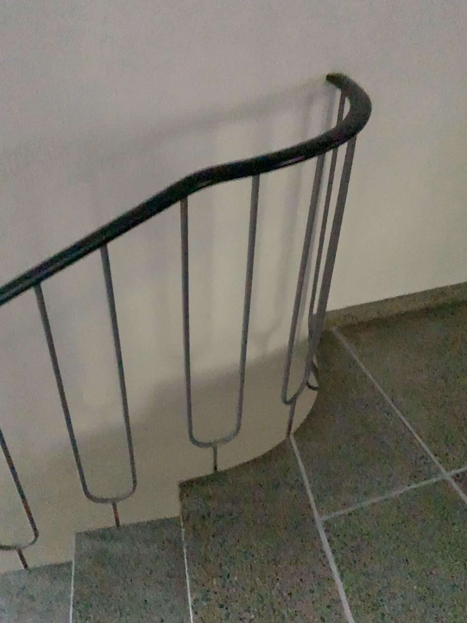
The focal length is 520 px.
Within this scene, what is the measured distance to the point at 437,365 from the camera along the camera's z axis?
1.85m

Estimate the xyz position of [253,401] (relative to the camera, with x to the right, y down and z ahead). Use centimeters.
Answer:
(9, 40, 216)

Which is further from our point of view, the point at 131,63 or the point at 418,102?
the point at 418,102

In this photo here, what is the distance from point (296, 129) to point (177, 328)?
0.77 metres

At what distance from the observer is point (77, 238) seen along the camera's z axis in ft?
4.67

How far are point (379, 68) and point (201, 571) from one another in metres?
1.42

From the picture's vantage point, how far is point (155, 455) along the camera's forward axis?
2.14 metres

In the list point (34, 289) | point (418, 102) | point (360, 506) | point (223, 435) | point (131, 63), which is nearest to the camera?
point (34, 289)

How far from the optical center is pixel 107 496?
2021 millimetres

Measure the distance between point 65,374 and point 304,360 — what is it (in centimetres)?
81

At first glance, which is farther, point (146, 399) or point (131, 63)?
point (146, 399)

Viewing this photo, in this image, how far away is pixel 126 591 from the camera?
4.56 feet

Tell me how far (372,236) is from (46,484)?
1552 millimetres

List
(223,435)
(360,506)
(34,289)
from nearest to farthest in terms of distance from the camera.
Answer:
(34,289)
(360,506)
(223,435)

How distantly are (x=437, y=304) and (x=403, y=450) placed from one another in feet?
2.50

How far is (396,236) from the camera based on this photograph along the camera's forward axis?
73.2 inches

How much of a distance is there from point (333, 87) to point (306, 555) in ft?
3.98

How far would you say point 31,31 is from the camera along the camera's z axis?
113cm

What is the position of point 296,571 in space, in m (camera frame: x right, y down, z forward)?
(0.16, 0.65, 1.27)

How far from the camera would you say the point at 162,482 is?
88.2 inches

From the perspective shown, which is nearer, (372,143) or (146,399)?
(372,143)

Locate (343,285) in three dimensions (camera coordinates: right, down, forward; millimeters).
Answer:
(407, -74, 1914)

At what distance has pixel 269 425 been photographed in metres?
2.21
